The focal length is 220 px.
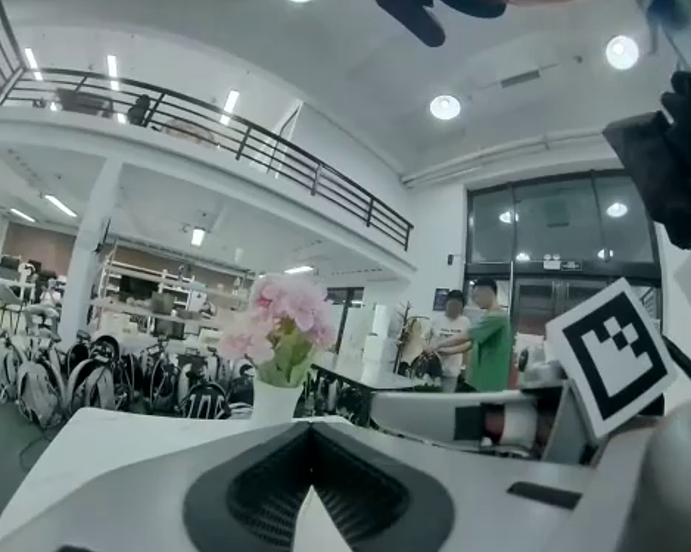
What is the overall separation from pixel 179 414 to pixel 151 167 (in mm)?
2692

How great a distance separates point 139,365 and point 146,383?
18.0 cm

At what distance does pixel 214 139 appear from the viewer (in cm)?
269.0

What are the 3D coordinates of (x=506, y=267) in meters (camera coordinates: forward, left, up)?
(3.768, -2.907, 0.244)

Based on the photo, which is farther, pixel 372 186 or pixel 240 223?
pixel 372 186

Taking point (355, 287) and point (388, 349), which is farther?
point (355, 287)

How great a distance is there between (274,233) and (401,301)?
3025 millimetres

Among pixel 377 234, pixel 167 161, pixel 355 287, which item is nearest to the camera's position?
pixel 167 161

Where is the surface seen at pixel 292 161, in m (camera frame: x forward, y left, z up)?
(3.531, 0.818, 1.933)

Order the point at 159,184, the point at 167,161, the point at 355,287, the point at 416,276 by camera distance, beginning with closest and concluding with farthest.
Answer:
the point at 167,161 → the point at 159,184 → the point at 416,276 → the point at 355,287

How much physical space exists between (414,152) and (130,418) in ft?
21.033

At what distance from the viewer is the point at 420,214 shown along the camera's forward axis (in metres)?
5.253

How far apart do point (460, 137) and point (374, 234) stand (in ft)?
9.796

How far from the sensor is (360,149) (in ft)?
15.068

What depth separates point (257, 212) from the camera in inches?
119.30

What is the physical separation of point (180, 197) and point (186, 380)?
2.820 metres

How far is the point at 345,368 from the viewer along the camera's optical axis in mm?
1590

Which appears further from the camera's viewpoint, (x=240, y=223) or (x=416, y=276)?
(x=416, y=276)

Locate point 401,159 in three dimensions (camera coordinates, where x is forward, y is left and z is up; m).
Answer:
(5.273, -1.383, 2.810)

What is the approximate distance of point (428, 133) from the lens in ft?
15.134

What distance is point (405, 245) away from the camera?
5232 millimetres

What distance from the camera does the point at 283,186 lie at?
2953 millimetres

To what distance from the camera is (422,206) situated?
5276mm
